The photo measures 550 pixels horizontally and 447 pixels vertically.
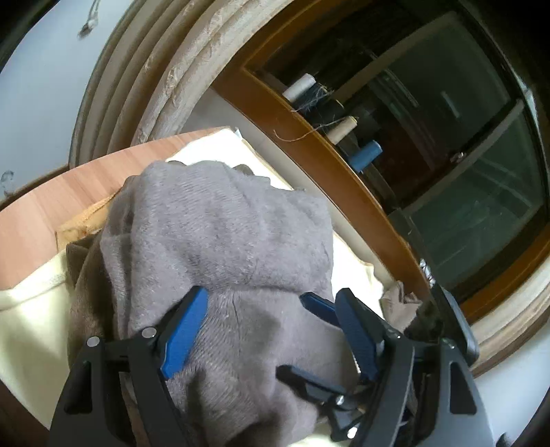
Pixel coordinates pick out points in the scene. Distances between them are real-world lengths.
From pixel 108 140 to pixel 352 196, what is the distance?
2.698 ft

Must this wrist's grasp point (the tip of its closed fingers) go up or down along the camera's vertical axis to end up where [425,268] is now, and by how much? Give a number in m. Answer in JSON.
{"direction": "down", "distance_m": 0.111}

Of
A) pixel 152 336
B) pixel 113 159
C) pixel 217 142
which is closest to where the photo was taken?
pixel 152 336

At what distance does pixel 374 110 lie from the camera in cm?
56.0

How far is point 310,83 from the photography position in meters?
0.502

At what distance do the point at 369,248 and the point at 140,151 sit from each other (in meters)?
0.699

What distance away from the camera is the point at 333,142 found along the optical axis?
1.874 feet

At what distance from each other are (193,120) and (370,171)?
2.037 feet

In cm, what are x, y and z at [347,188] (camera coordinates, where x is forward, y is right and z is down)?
(60.2, 23.3, -12.9)

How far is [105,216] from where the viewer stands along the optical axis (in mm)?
170

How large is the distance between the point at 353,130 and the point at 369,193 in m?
0.223

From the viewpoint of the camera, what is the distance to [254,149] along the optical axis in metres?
0.611

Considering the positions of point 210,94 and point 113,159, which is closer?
point 113,159

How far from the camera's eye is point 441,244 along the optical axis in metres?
0.700

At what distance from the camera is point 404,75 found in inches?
18.27

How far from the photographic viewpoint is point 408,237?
2.276 feet

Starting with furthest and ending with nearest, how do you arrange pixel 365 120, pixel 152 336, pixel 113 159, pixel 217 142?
pixel 365 120
pixel 217 142
pixel 113 159
pixel 152 336

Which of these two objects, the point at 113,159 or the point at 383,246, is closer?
the point at 113,159

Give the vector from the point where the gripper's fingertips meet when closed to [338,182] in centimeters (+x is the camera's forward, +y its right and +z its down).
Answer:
(47.0, 20.4, -18.1)

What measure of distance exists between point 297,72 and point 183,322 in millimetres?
734

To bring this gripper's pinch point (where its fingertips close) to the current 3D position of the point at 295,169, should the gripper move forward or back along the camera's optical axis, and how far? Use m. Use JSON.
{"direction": "forward", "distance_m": 0.485}

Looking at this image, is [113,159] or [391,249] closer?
[113,159]

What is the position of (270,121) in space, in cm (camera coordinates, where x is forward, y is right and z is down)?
(56.1, 0.1, -32.0)

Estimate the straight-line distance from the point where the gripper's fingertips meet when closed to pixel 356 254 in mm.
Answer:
638

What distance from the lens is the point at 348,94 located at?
55.0 centimetres

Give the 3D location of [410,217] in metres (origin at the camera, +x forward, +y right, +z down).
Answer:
(0.685, 0.535, -0.056)

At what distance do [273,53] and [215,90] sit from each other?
0.762 feet
